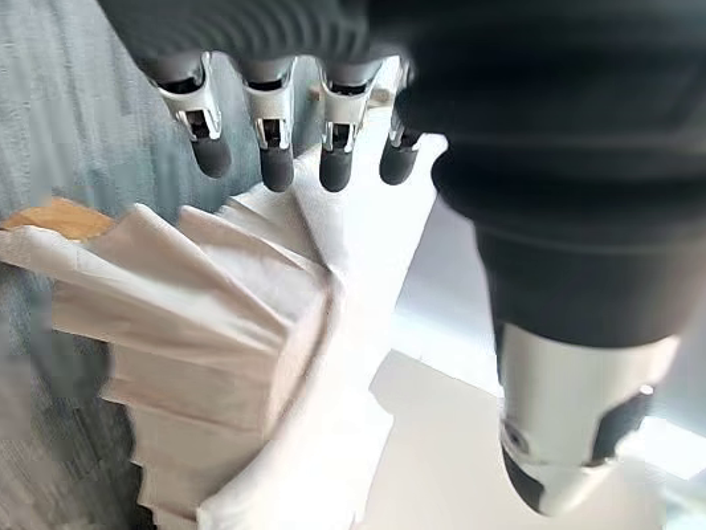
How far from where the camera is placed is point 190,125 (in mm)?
140

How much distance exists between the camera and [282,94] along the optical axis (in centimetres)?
14.7

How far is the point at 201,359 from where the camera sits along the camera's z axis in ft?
2.03

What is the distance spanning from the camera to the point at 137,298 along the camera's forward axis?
59.9cm

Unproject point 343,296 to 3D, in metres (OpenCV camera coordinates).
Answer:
(-0.017, 0.056, 0.731)

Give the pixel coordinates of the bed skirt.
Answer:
[195, 329]

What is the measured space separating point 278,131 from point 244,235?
58.6cm

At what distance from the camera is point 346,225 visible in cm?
84.4

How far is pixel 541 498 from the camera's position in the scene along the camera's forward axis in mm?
124

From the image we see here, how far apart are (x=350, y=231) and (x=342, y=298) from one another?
0.17 m

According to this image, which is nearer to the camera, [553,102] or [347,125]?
[553,102]

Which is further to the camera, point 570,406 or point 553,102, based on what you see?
point 570,406

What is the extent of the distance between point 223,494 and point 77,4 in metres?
0.90

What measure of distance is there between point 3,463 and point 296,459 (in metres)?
0.66

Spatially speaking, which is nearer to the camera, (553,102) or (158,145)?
(553,102)

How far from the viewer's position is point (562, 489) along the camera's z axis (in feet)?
0.38

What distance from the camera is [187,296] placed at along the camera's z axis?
2.038 feet

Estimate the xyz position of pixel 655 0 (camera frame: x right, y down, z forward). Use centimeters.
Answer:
(3.3, -2.9, 4.7)
